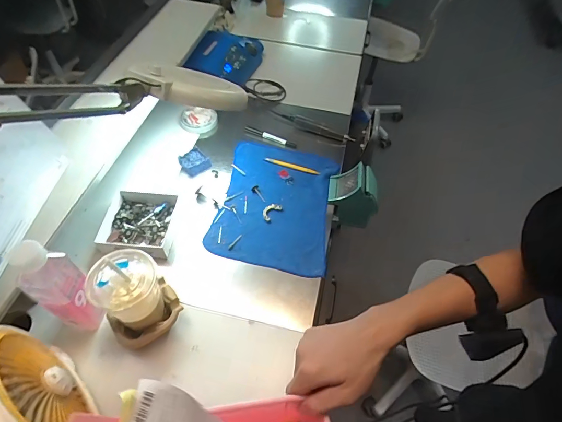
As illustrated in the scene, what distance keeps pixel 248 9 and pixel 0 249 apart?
1188 mm

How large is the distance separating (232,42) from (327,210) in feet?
2.041

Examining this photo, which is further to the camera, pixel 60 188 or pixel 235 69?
pixel 235 69

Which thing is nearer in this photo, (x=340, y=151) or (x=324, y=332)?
(x=324, y=332)

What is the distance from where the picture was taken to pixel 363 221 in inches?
33.19

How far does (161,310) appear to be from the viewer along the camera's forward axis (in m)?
0.604

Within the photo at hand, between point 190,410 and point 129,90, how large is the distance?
1.591ft

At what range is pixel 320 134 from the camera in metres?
0.953

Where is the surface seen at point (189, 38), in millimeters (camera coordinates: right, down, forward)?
(-333, -627, 1316)

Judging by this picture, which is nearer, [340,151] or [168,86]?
[168,86]

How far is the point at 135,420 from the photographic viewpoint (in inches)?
11.42

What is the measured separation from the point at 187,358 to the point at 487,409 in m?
0.441

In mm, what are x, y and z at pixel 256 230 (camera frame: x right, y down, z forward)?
(-52, 41, 761)

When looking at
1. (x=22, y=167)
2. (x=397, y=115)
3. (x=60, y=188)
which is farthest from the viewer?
(x=397, y=115)

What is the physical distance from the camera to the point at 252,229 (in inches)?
29.97

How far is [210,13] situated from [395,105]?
1.333 meters

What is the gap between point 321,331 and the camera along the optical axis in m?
0.433

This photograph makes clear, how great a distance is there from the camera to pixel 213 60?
40.89 inches

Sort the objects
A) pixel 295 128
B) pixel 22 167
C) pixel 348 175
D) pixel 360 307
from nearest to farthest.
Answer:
pixel 22 167
pixel 348 175
pixel 295 128
pixel 360 307

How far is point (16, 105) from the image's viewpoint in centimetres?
56.7

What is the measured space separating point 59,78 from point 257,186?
209.7 cm

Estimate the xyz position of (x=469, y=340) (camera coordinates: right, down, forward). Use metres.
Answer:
(0.226, 0.155, 0.433)

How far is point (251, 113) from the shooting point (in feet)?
3.094
